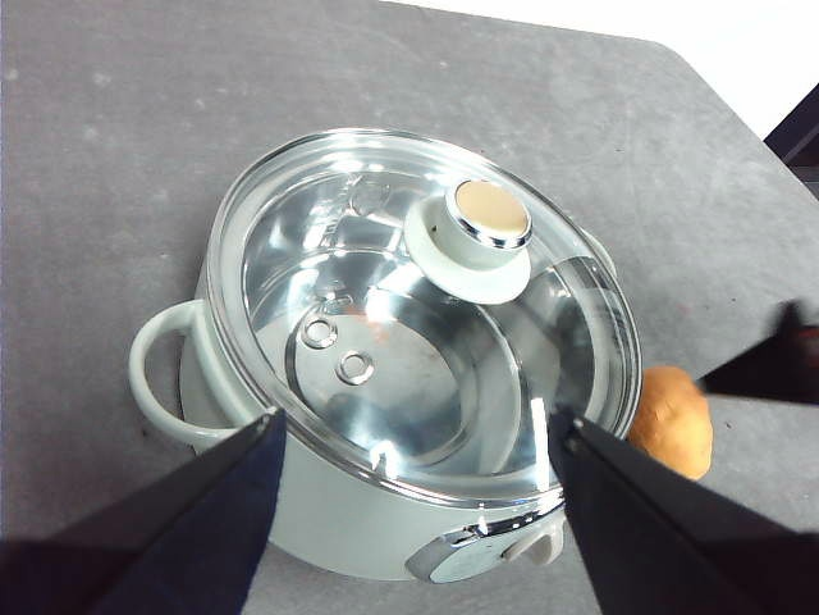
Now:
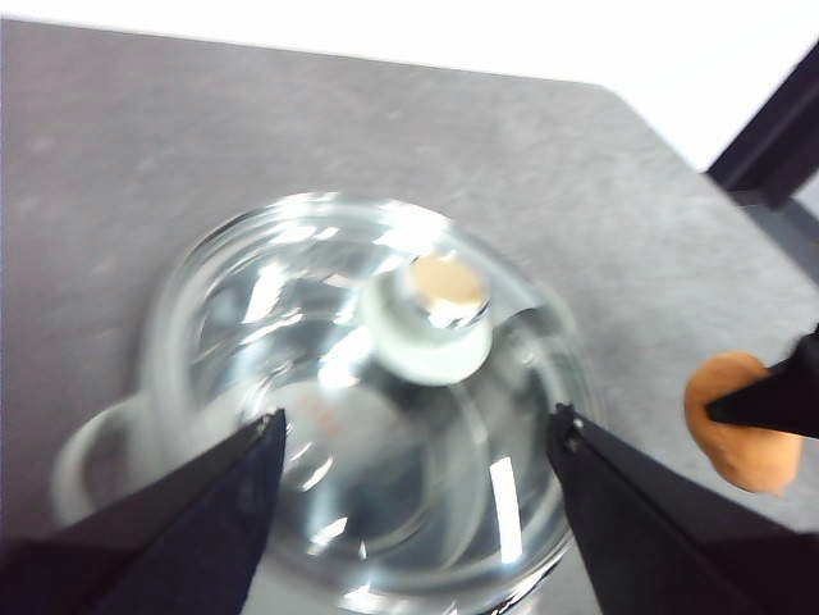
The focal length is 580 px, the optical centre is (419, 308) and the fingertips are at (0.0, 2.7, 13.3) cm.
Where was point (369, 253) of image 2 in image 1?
[413, 189]
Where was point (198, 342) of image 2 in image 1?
[252, 263]
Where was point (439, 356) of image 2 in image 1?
[482, 279]
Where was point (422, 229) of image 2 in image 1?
[468, 165]
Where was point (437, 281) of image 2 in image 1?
[480, 210]
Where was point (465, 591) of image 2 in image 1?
[497, 495]
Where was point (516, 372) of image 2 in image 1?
[555, 310]
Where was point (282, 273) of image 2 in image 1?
[330, 204]
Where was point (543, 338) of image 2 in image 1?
[584, 281]
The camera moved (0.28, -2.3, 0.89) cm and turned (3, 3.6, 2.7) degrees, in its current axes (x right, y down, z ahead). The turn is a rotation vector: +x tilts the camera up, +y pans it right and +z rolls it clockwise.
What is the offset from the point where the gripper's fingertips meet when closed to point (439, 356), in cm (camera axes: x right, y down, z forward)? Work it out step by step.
Match in image 1: (482, 279)
Lens distortion: small
Corrected for the turn = (482, 279) rotated by (-3, -3.6, -2.7) degrees = (445, 307)
Shift in y = 307 - 356 = -49 px
Pixels from centre = 307 - 308 = -1 px
Depth = (focal length × move down - pixels from centre × move ahead) / shift = (580 × (-2.3) - (-1) × 0.89) / (-49) = (-1334 - (-0.89)) / (-49) = -1333.11 / (-49) = 27.2 cm
Right of the camera = (x - centre x) × depth / focal length = (439 - 419) × 27.2 / 580 = 0.9 cm
Down from the camera = (y - centre y) × depth / focal length = (356 - 308) × 27.2 / 580 = 2.3 cm
Offset = (right, down, depth) - fingertips = (0.9, 2.3, 27.2) - (0.0, 2.7, 13.3) = (0.9, -0.4, 13.9) cm
Between the fingers? no
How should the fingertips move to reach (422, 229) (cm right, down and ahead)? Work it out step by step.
Match in image 1: (468, 165)
Lens distortion: small
Corrected for the turn = (468, 165) rotated by (-3, -3.6, -2.7) degrees = (425, 196)
Shift in y = 196 - 229 = -33 px
Pixels from centre = 196 - 308 = -112 px
Depth = (focal length × move down - pixels from centre × move ahead) / shift = (580 × (-2.3) - (-112) × 0.89) / (-33) = (-1334 - (-99.68)) / (-33) = -1234.32 / (-33) = 37.4 cm
Right of the camera = (x - centre x) × depth / focal length = (422 - 419) × 37.4 / 580 = 0.2 cm
Down from the camera = (y - centre y) × depth / focal length = (229 - 308) × 37.4 / 580 = -5.1 cm
Offset = (right, down, depth) - fingertips = (0.2, -5.1, 37.4) - (0.0, 2.7, 13.3) = (0.2, -7.8, 24.1) cm
Between the fingers? no
